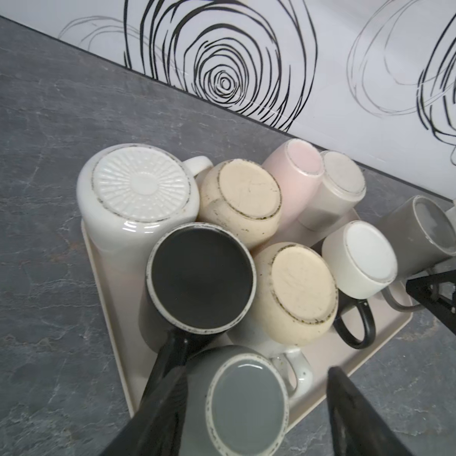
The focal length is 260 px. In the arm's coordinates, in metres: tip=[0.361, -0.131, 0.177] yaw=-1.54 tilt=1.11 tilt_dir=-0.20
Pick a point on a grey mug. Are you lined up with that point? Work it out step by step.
Grey mug: at (246, 407)
Where the gripper would land if it went straight down: (206, 392)
Gap right in the picture ≈ 0.025 m
Gap up in the picture ≈ -0.007 m
Picture right, in the arm's axes = (cos(yaw), sin(yaw)) = (cos(-1.54), sin(-1.54)) = (0.031, -1.000)
Picture up, in the arm's axes = (-sin(yaw), cos(yaw)) = (1.000, 0.031)
Move = gap right × picture right + gap up × picture up = 0.025 × (0.031, -1.000) + (-0.007) × (1.000, 0.031) = (-0.006, -0.025) m
New position = tip + move = (0.361, -0.131) + (-0.006, -0.025) = (0.355, -0.156) m
Distance to move = √((-0.006)² + (-0.025)²) = 0.026 m
Lined up (within 0.02 m)? 0.026 ≥ 0.02, so no
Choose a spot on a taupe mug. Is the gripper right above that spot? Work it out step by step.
Taupe mug: at (415, 236)
Where the gripper would land if it went straight down: (206, 392)
Gap right in the picture ≈ 0.229 m
Gap up in the picture ≈ 0.149 m
Picture right, in the arm's axes = (cos(yaw), sin(yaw)) = (cos(-1.54), sin(-1.54)) = (0.031, -1.000)
Picture up, in the arm's axes = (-sin(yaw), cos(yaw)) = (1.000, 0.031)
Move = gap right × picture right + gap up × picture up = 0.229 × (0.031, -1.000) + 0.149 × (1.000, 0.031) = (0.156, -0.224) m
New position = tip + move = (0.361, -0.131) + (0.156, -0.224) = (0.517, -0.355) m
Distance to move = √(0.156² + (-0.224)²) = 0.273 m
Lined up (within 0.02 m)? 0.273 ≥ 0.02, so no
